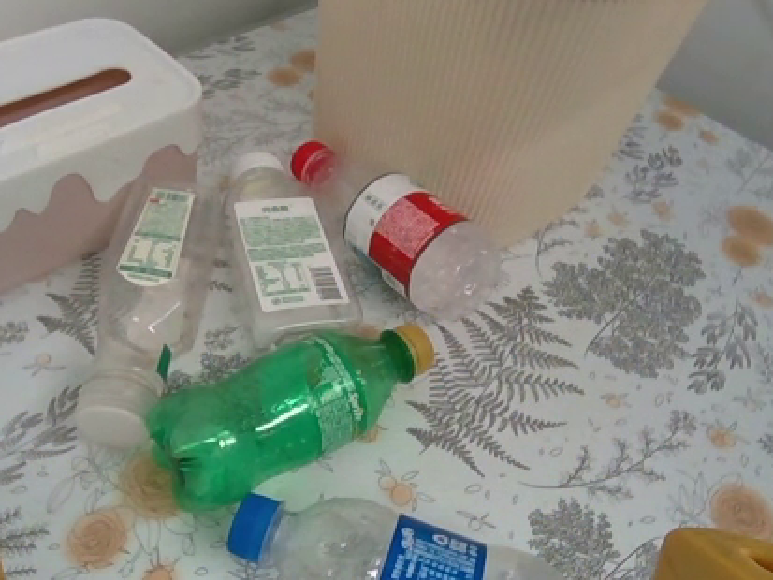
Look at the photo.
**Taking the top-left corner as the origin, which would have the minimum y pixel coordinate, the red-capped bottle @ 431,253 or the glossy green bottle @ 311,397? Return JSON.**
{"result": "the red-capped bottle"}

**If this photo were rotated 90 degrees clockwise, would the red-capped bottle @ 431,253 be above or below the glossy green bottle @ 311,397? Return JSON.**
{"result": "below"}

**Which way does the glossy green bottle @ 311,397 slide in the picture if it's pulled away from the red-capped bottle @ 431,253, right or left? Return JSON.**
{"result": "left"}

